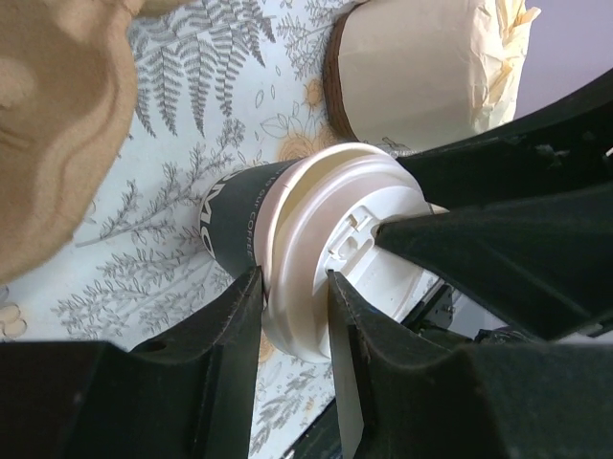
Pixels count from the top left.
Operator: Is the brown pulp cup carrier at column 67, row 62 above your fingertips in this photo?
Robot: yes
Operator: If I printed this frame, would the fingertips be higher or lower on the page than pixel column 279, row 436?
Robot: higher
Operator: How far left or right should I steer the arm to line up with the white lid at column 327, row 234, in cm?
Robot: right: 1.1 centimeters
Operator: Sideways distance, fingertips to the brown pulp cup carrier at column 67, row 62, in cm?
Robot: left: 7.9 centimeters
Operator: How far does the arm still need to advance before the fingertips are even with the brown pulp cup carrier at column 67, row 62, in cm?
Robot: approximately 4.5 centimeters
